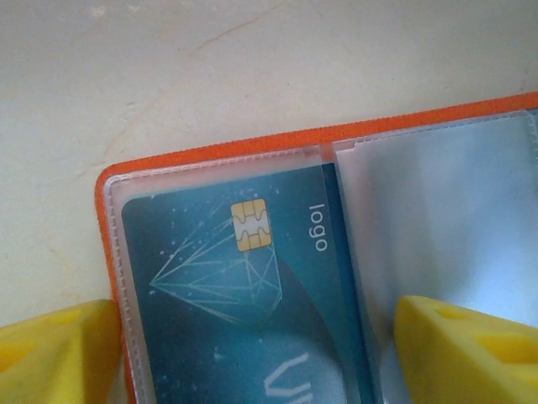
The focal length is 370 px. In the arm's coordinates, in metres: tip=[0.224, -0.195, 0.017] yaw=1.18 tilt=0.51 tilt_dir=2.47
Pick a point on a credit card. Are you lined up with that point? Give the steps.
Credit card: pixel (221, 274)
Going straight down, the gripper lands at: (256, 316)
Error right in the picture: about -0.010 m
Error up in the picture: about 0.014 m
Picture right, in the arm's axes = (cos(yaw), sin(yaw)) = (cos(1.18), sin(1.18)) = (0.381, 0.925)
Picture up, in the arm's axes = (-sin(yaw), cos(yaw)) = (-0.925, 0.381)
Move = error right * picture right + error up * picture up = -0.010 * (0.381, 0.925) + 0.014 * (-0.925, 0.381) = (-0.017, -0.004) m
New position = tip + move = (0.224, -0.195) + (-0.017, -0.004) = (0.207, -0.199) m
Distance to move = sqrt((-0.017)^2 + (-0.004)^2) = 0.017 m
Lined up (within 0.02 m)? 0.017 < 0.02, so yes
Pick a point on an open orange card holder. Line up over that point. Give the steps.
Open orange card holder: pixel (231, 149)
Going straight down, the gripper lands at: (256, 316)
Error right in the picture: about -0.007 m
Error up in the picture: about 0.043 m
Picture right, in the arm's axes = (cos(yaw), sin(yaw)) = (cos(1.18), sin(1.18)) = (0.381, 0.925)
Picture up, in the arm's axes = (-sin(yaw), cos(yaw)) = (-0.925, 0.381)
Move = error right * picture right + error up * picture up = -0.007 * (0.381, 0.925) + 0.043 * (-0.925, 0.381) = (-0.042, 0.010) m
New position = tip + move = (0.224, -0.195) + (-0.042, 0.010) = (0.182, -0.185) m
Distance to move = sqrt((-0.042)^2 + 0.010^2) = 0.043 m
Lined up already (within 0.02 m)? 0.043 >= 0.02, so no
